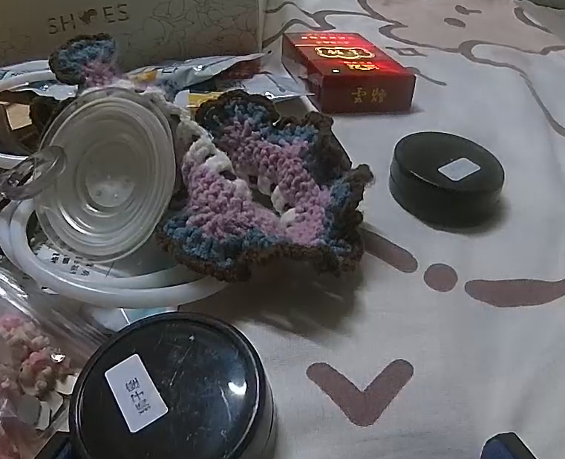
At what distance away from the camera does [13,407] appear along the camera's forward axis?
9.9 cm

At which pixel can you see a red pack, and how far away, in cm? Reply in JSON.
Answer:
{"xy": [352, 74], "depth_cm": 23.5}

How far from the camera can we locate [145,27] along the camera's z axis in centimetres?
29.4

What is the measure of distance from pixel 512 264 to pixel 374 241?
5.3 cm

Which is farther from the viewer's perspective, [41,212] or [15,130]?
[15,130]

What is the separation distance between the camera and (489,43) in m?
0.392

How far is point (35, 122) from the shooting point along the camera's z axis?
0.566ft

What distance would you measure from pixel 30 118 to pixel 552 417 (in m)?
0.218

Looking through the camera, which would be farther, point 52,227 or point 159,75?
point 159,75

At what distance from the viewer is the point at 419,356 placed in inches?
4.75

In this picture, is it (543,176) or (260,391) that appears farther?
(543,176)

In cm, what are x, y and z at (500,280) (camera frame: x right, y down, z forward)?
(7.6, 1.6, 14.7)

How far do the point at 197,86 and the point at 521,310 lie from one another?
0.194 metres

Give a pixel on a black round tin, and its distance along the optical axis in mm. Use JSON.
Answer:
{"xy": [174, 405], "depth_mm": 92}

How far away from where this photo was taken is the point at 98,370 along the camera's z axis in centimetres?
10.1

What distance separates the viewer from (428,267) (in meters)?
0.152

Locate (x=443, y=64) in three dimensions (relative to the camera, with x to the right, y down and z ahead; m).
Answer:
(0.121, -0.130, 0.323)

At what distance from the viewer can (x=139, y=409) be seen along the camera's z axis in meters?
0.092
